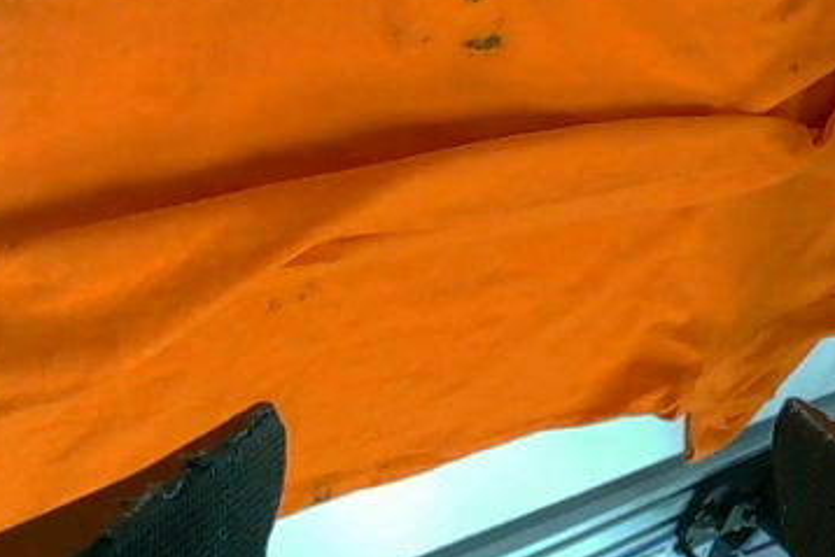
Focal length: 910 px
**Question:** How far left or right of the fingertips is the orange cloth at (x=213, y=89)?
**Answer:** 80 millimeters to the left

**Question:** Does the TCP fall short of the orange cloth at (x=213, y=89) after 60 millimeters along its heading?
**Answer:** yes

